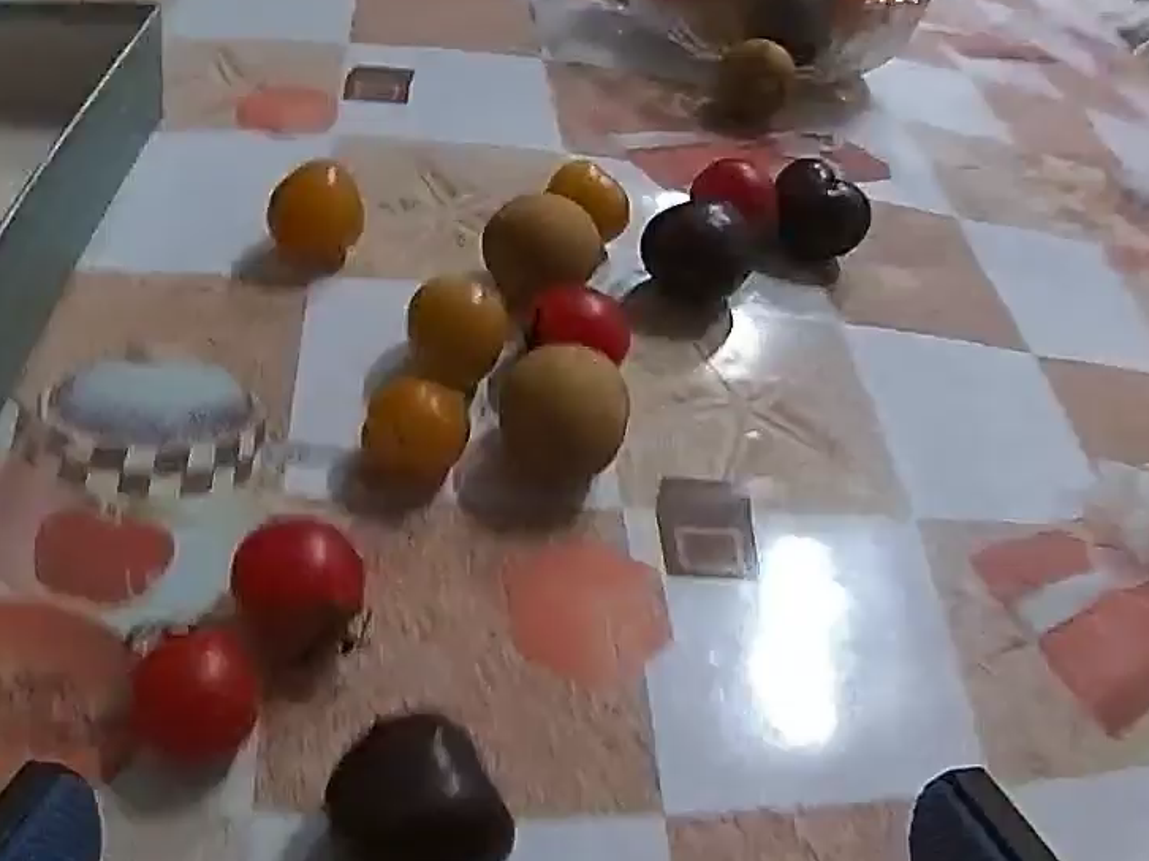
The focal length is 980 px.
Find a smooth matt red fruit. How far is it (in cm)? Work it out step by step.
Position in the image: (591, 320)
Endpoints: (532, 309), (630, 330)
Size in pixels = √((630 - 532)² + (330 - 309)²) = 100 px
Actual size ≈ 2.1 cm
Depth = focal length · actual size / size in pixels = 980 · 2.1 / 100 = 20.6 cm
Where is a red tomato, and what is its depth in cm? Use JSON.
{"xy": [195, 698], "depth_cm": 13.6}
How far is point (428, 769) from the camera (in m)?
0.130
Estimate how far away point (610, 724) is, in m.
0.160
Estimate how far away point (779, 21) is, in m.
0.287
